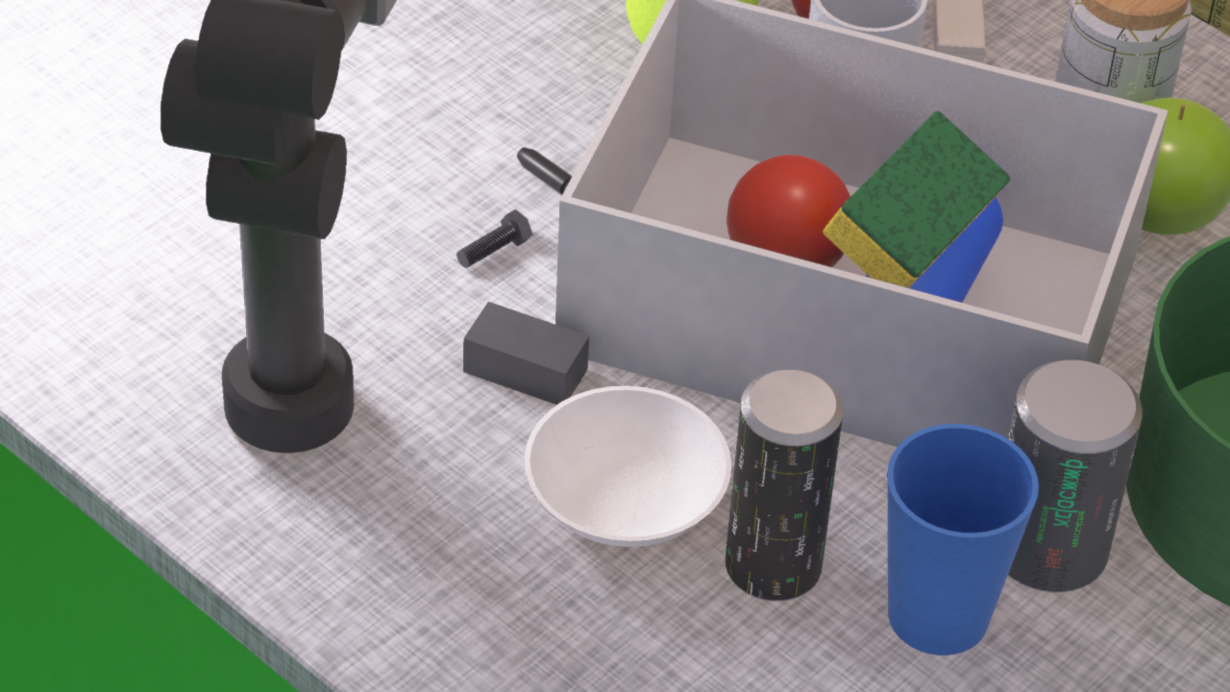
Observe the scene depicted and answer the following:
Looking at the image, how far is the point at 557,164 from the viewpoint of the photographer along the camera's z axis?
1.918 meters

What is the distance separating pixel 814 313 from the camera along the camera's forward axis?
1715mm

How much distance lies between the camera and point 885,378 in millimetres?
1731

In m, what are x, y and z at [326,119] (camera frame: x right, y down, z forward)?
(-0.180, -0.141, 1.938)

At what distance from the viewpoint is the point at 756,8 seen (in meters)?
1.843

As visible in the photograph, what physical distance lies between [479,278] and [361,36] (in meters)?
0.231

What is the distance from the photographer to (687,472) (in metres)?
1.737

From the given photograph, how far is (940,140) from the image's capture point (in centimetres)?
175.7

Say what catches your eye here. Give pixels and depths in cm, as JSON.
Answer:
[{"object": "cup", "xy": [944, 564], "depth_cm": 159.7}, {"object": "sponge", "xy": [916, 203], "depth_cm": 173.9}]

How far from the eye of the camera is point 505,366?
177.5cm

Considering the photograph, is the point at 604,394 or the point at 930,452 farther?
the point at 604,394

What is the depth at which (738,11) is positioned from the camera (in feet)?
6.053

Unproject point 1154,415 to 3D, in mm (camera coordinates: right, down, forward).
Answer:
(291, 38, 1678)

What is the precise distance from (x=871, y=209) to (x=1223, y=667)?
1.034ft

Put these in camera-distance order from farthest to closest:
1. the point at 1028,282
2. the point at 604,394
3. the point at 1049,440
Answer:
the point at 1028,282
the point at 604,394
the point at 1049,440

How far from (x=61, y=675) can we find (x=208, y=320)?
70.7cm

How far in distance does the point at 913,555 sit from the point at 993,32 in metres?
0.528

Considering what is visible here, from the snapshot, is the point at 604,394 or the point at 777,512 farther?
the point at 604,394
